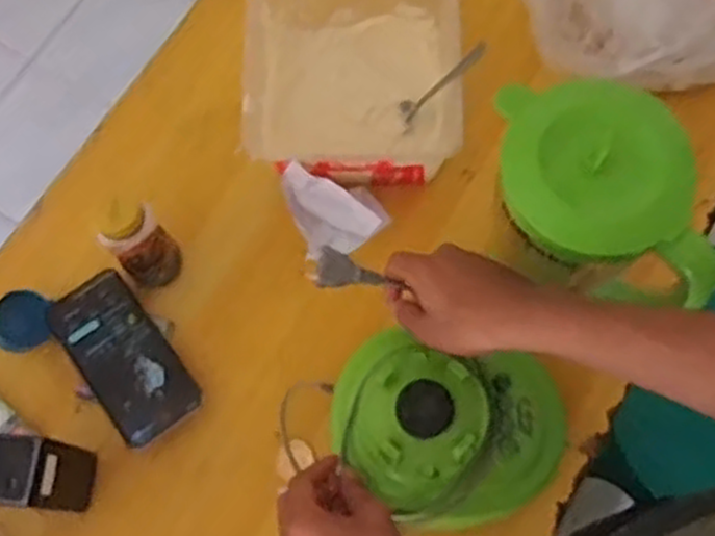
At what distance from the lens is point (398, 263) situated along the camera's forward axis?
0.630 metres

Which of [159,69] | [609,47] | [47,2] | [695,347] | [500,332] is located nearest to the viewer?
[695,347]

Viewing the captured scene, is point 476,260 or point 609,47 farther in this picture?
point 609,47

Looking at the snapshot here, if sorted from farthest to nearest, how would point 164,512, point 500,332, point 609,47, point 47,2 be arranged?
point 47,2 > point 609,47 > point 164,512 > point 500,332

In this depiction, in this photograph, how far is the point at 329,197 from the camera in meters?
0.762

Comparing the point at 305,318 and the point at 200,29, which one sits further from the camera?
the point at 200,29

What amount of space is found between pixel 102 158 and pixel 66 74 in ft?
2.850

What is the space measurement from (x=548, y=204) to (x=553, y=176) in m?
0.019

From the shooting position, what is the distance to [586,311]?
0.520m

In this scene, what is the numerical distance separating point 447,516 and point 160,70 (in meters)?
0.542

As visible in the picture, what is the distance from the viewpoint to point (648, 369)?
0.495 metres

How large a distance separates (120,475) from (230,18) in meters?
0.482

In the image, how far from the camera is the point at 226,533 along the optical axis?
28.55 inches

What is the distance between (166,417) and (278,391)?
101 mm

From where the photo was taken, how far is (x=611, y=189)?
557mm

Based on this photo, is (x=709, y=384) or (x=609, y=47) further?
(x=609, y=47)

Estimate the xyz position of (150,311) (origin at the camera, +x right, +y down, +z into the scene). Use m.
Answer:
(-0.193, 0.041, 0.784)

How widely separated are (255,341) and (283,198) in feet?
0.472

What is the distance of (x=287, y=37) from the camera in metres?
0.804

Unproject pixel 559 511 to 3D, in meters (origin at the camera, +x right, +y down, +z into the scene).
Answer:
(0.179, 0.215, 0.726)

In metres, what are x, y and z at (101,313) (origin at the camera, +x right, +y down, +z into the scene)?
(-0.233, 0.042, 0.765)

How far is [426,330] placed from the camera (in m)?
0.601

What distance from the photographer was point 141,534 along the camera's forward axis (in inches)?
28.53
